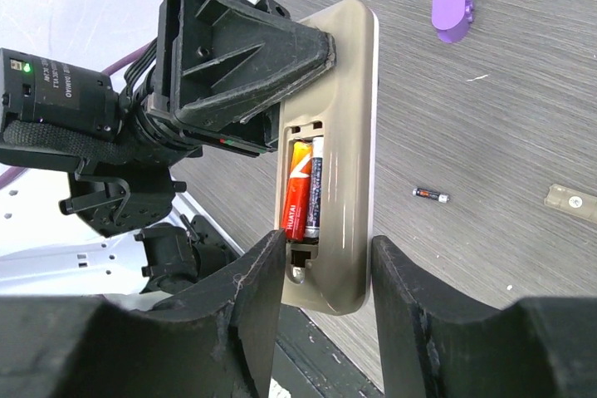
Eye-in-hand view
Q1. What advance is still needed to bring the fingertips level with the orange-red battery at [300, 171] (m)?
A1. Around 0.022 m to go.

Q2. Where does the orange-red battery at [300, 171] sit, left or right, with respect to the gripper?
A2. My answer: left.

